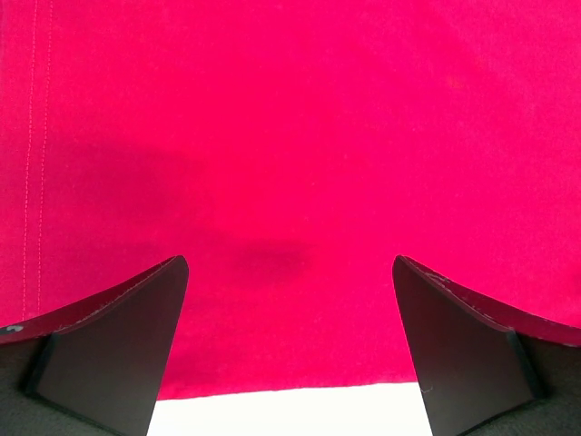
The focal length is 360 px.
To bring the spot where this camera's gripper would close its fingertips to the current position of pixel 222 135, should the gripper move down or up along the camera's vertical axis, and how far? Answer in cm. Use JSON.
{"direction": "up", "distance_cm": 6.6}

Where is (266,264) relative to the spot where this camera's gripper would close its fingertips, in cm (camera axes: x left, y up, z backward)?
(1.3, -0.6, -5.5)

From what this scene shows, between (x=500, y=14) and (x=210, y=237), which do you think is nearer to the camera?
(x=210, y=237)

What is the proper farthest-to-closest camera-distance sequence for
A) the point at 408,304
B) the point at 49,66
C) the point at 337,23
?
the point at 337,23 → the point at 49,66 → the point at 408,304

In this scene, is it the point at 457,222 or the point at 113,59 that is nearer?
the point at 113,59

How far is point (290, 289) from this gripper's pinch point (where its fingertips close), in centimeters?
6.2

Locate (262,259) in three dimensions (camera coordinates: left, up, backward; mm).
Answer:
(17, -20, -204)

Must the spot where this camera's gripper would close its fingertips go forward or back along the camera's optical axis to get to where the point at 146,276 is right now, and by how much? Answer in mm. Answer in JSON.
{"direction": "back", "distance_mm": 33}

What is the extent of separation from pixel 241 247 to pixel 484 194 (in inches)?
6.24

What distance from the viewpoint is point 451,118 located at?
0.223 m

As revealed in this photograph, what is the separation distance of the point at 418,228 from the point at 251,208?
0.343ft

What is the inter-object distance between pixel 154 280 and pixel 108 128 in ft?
0.372

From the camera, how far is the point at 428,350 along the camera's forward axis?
111mm

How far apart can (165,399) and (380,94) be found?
0.215 m

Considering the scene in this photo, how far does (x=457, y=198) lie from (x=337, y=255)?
87mm

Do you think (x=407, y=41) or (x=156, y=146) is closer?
(x=156, y=146)

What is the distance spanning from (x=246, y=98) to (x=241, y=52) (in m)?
0.026

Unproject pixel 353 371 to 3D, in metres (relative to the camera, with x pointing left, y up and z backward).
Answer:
(-0.037, -0.089, -0.216)

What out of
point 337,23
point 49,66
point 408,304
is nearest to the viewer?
point 408,304

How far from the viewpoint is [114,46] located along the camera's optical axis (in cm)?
18.8

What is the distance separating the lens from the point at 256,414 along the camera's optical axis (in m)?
0.205

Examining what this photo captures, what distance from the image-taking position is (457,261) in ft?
0.743

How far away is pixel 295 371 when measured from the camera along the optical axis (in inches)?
8.22

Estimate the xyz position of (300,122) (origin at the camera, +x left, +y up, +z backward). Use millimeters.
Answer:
(-5, 59, -207)

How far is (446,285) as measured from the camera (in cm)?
10.7

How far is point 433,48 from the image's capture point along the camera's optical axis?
219 millimetres

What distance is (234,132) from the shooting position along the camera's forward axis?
0.657 ft
